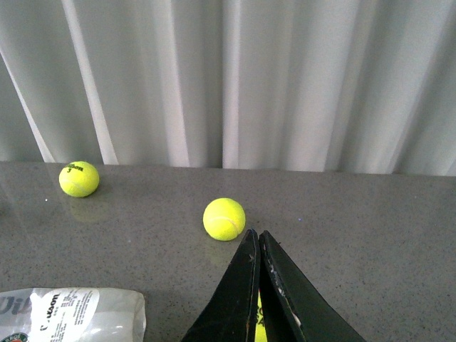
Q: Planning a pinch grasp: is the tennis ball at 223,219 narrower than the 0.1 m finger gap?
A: yep
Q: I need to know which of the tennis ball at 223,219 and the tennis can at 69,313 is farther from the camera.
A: tennis ball
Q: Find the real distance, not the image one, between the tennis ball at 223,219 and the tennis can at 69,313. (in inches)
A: 9
